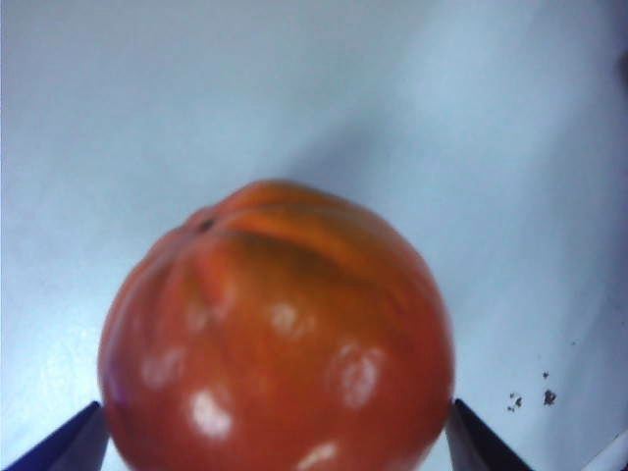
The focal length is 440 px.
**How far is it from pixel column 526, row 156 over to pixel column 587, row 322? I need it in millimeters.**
Around 59 millimeters.

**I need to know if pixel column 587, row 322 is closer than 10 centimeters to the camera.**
No

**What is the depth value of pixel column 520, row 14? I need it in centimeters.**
14.2 centimeters, roughly.

